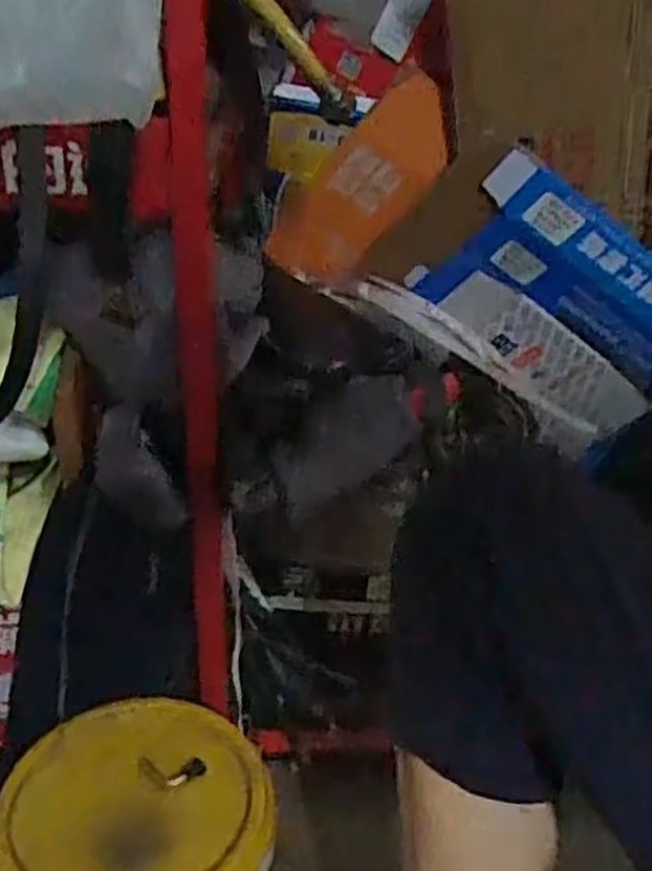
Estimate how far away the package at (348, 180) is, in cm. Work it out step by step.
Opposite edges: (438, 87), (275, 264)
Physical span: about 20.9 cm
Span in the image = sqrt((438 - 275)^2 + (264 - 87)^2) = 241 px
Focal length: about 840 px
Distance from the camera = focal length * physical span / span in the image = 840 * 20.9 / 241 = 72.8 cm
